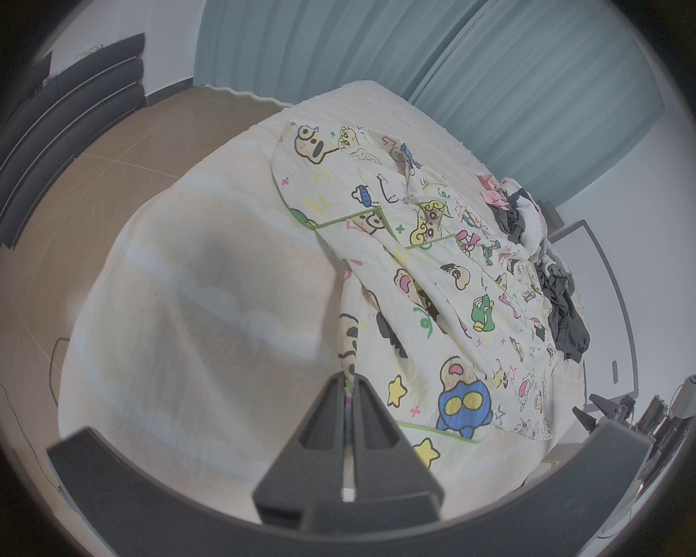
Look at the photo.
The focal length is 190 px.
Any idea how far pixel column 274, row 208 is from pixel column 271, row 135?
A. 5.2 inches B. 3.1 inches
A
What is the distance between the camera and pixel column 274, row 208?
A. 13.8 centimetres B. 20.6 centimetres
A
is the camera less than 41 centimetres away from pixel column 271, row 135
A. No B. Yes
B
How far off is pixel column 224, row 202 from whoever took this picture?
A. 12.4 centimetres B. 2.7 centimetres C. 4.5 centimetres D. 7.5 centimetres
A
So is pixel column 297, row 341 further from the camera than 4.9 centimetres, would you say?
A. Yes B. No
A
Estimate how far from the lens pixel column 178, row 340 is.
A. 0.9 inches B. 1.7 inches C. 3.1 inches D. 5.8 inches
C
